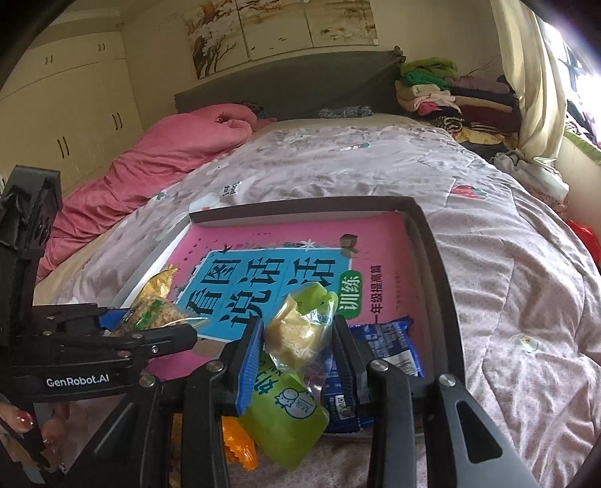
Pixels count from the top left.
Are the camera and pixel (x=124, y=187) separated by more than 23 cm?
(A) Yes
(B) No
A
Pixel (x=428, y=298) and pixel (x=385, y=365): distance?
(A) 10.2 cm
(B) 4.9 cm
A
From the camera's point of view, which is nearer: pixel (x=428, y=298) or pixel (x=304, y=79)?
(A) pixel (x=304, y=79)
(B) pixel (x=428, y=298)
B
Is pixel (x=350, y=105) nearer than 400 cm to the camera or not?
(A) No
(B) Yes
B
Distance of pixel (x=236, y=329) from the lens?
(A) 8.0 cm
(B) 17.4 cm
B
